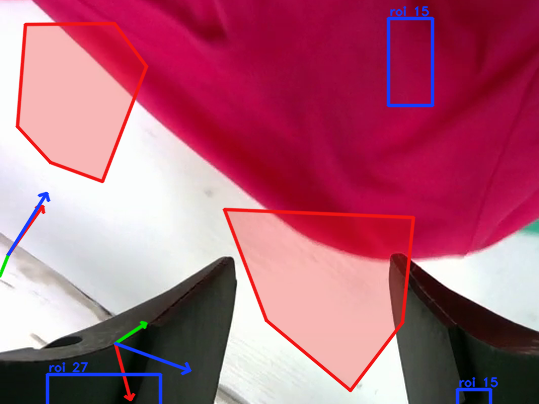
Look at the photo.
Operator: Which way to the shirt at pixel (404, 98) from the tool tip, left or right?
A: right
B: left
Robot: A
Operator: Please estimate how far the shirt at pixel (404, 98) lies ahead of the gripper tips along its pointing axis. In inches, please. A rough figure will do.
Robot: 3 in
